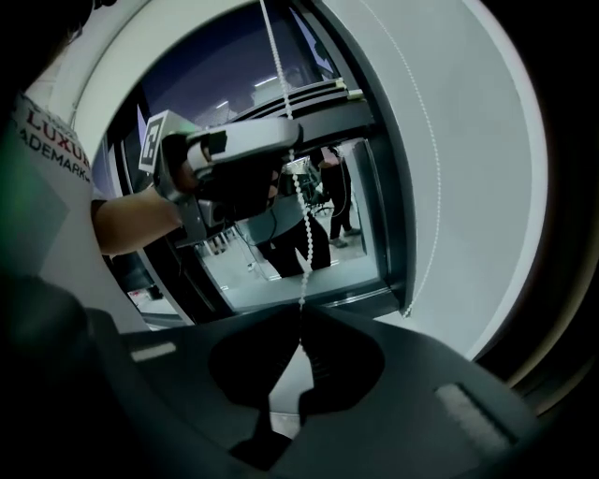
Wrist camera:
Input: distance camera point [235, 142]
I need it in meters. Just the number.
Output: 0.093
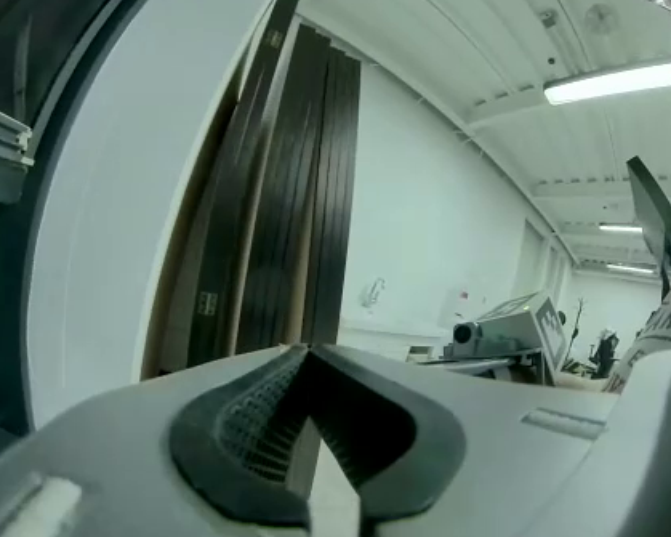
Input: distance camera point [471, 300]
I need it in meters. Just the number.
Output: 2.157
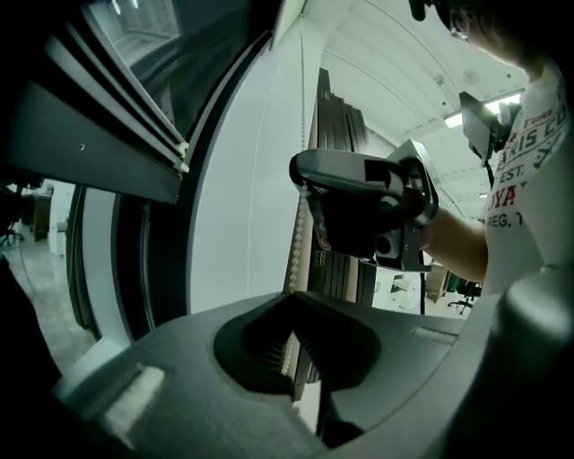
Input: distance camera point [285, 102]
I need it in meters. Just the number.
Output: 0.328
